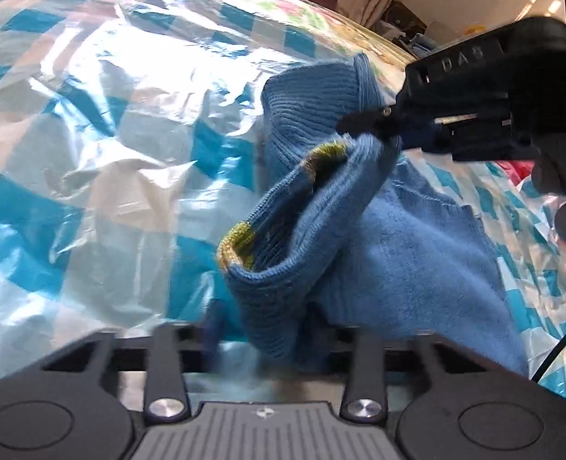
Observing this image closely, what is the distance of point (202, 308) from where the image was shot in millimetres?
165

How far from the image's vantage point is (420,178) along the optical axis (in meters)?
0.354

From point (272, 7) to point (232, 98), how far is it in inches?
20.71

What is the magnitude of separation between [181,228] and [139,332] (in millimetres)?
64

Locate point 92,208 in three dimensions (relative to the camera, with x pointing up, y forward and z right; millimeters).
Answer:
(12, 159, -101)

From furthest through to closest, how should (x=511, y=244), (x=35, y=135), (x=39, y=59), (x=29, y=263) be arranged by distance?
(x=511, y=244) → (x=39, y=59) → (x=35, y=135) → (x=29, y=263)

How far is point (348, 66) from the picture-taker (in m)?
0.204

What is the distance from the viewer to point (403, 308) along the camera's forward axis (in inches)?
7.79

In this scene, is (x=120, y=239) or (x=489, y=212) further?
(x=489, y=212)

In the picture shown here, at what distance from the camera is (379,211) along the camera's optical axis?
0.855 feet

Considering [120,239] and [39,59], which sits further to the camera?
[39,59]

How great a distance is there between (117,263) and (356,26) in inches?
49.96

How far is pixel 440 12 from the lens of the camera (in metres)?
1.734

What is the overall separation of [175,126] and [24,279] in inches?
6.07

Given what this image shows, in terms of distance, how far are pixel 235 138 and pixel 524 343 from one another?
0.335 metres

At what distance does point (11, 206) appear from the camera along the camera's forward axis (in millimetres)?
127

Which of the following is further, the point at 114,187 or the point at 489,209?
the point at 489,209

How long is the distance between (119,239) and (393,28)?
2.106m

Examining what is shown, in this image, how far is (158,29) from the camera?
1.029 feet

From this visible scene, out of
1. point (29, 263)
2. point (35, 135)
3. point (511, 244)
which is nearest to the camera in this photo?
point (29, 263)

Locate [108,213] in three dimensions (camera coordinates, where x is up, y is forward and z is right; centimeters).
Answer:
(0.9, 16.3, -9.3)

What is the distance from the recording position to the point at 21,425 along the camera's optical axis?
0.137ft

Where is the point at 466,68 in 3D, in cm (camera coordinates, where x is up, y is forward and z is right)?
(6.3, 10.7, 7.2)
